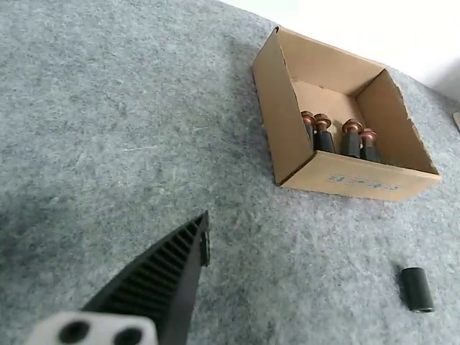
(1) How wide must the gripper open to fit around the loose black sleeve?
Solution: Close to 2.0 centimetres.
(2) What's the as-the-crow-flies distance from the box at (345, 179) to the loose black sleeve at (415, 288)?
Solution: approx 10.7 centimetres
